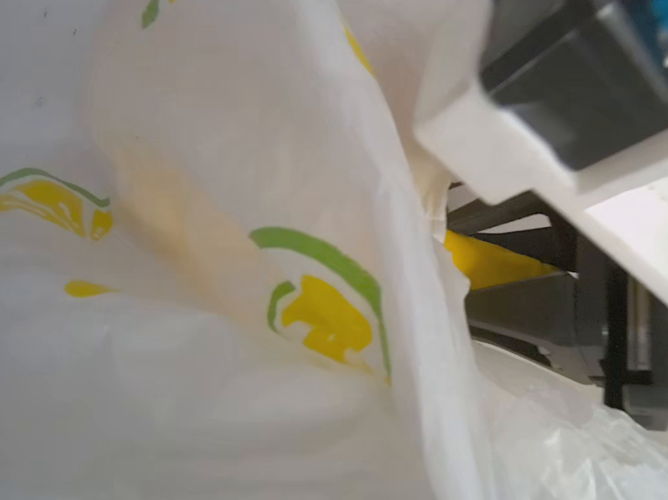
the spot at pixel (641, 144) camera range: 0.062 m
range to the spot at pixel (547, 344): 0.124 m
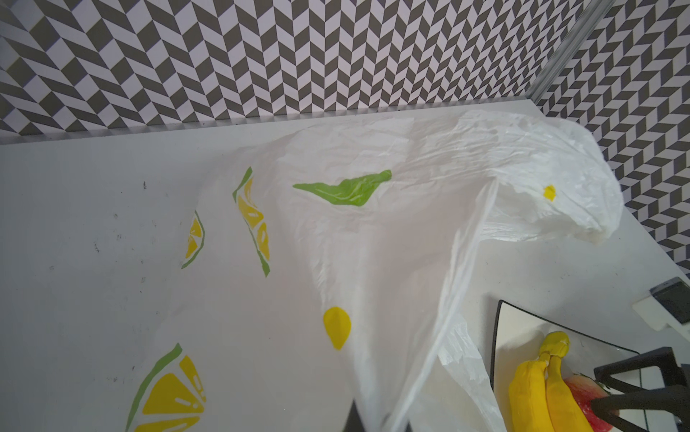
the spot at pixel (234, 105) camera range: 0.421 m
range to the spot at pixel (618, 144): 0.570 m
